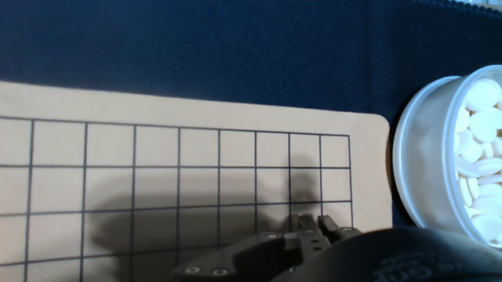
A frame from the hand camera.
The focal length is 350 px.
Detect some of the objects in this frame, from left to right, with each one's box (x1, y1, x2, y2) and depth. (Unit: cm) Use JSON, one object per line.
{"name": "white plastic container", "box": [393, 65, 502, 244], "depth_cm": 22.7}
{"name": "white round piece", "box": [454, 155, 481, 178], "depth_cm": 22.9}
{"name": "white round piece", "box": [455, 108, 470, 132], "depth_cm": 23.6}
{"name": "white round piece", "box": [457, 177, 473, 207], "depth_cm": 22.8}
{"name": "white round piece", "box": [457, 129, 475, 154], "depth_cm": 23.6}
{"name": "white round piece", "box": [460, 140, 484, 163], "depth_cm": 24.0}
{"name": "white round piece", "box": [464, 205, 482, 219], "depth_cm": 23.0}
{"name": "white round piece", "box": [466, 78, 500, 112], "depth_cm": 25.3}
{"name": "white round piece", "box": [467, 178, 480, 199], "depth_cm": 23.3}
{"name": "white round piece", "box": [469, 112, 497, 143], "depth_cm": 24.3}
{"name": "white round piece", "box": [481, 143, 493, 158], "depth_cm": 24.7}

